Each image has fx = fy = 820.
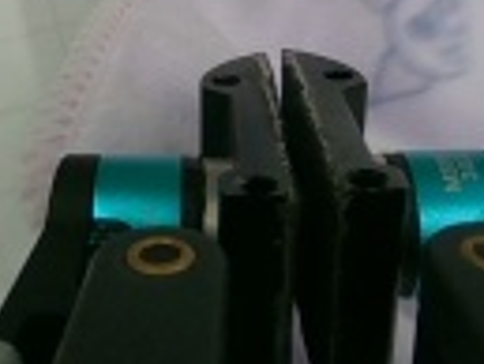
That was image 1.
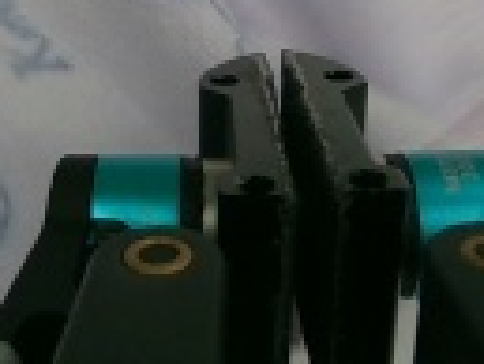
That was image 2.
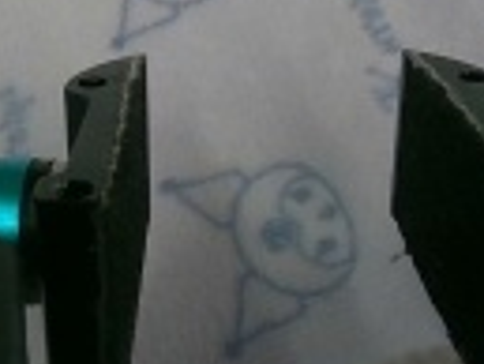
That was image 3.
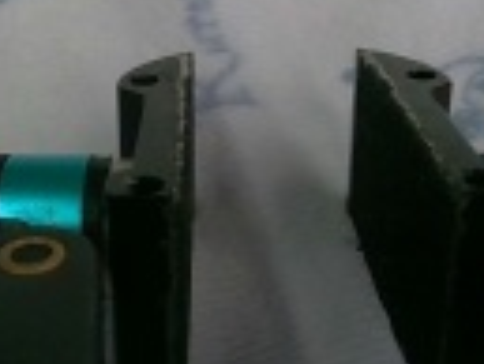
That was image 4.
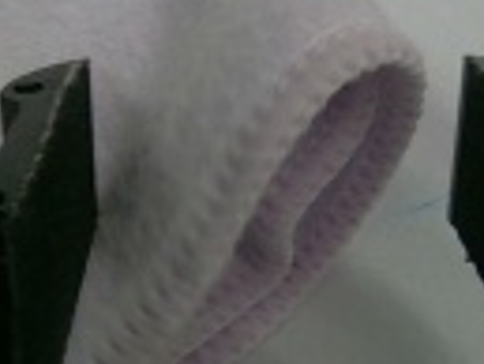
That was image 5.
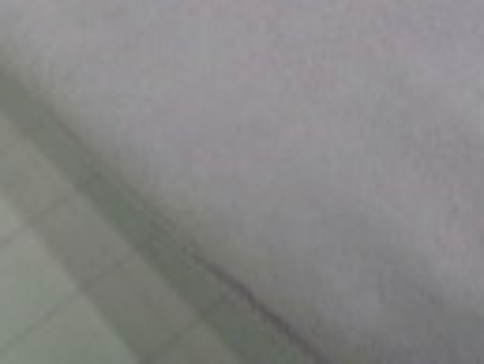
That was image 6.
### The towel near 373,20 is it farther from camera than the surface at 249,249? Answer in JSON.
{"answer": true}

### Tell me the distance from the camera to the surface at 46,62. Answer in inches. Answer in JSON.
{"answer_in": 7.4}

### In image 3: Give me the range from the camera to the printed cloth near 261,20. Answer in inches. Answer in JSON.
{"answer_in": 5.3}

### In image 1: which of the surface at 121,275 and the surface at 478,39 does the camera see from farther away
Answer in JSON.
{"answer": "surface at 478,39"}

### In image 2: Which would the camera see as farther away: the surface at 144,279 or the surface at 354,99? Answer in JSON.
{"answer": "surface at 354,99"}

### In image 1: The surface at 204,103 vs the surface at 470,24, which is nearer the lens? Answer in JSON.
{"answer": "surface at 204,103"}

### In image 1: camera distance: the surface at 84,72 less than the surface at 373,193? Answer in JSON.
{"answer": false}

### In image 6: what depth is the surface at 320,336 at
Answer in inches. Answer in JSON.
{"answer_in": 6.1}

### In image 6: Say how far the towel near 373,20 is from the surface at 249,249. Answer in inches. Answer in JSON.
{"answer_in": 2.6}

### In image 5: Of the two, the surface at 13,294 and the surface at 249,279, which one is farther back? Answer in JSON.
{"answer": "surface at 249,279"}

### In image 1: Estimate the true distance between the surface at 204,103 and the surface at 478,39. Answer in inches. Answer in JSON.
{"answer_in": 3.9}

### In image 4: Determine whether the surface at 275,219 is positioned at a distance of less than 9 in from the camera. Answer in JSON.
{"answer": true}

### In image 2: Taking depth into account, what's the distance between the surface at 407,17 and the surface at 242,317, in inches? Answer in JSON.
{"answer_in": 3.6}

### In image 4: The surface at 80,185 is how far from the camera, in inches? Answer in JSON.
{"answer_in": 3.2}

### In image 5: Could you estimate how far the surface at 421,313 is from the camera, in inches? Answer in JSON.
{"answer_in": 4.6}

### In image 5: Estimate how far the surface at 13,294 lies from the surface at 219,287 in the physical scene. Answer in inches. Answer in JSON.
{"answer_in": 1.3}

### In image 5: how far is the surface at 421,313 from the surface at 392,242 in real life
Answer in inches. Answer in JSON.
{"answer_in": 0.5}

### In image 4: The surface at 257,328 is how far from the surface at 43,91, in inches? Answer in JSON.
{"answer_in": 2.0}

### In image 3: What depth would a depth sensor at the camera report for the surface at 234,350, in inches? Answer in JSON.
{"answer_in": 4.3}

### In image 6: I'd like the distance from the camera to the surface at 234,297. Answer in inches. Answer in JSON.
{"answer_in": 6.2}

